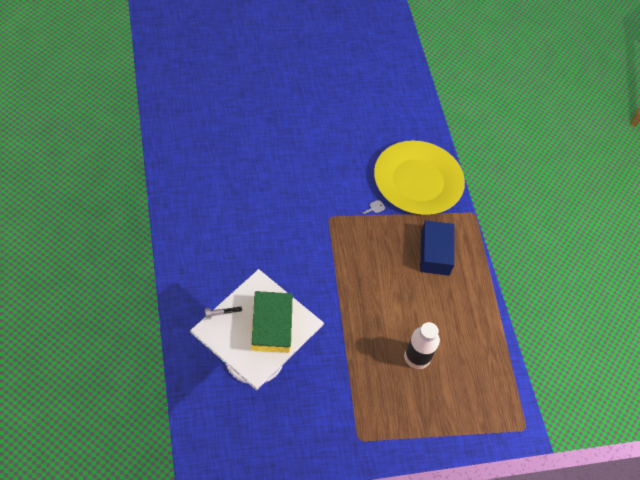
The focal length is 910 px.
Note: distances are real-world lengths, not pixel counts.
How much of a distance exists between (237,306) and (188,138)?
0.477 meters

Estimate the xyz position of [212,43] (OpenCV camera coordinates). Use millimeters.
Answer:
(-237, -433, 2000)

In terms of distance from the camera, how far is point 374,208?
5.910 ft

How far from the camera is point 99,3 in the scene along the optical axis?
321.3cm

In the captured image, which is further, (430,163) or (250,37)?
(250,37)

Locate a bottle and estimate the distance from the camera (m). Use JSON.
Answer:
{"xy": [422, 346], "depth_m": 1.560}

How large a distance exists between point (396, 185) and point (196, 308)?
48.5 centimetres

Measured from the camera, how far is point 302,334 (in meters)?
1.504

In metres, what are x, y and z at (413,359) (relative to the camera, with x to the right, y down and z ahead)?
(0.165, 0.211, 1.602)

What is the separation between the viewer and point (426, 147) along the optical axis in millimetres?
1887

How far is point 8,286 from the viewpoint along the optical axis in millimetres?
2575

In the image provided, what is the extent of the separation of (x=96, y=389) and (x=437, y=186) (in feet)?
3.762

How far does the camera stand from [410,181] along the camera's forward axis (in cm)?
184.6

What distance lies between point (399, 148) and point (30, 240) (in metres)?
1.297

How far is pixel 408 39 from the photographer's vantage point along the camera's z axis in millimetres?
2073

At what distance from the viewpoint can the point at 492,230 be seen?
2.865 m

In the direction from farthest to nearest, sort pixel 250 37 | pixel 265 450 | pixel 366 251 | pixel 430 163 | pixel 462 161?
pixel 462 161 > pixel 250 37 > pixel 430 163 > pixel 366 251 > pixel 265 450

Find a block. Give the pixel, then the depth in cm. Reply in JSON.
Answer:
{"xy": [437, 248], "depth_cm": 172.1}

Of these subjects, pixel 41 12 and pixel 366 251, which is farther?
pixel 41 12
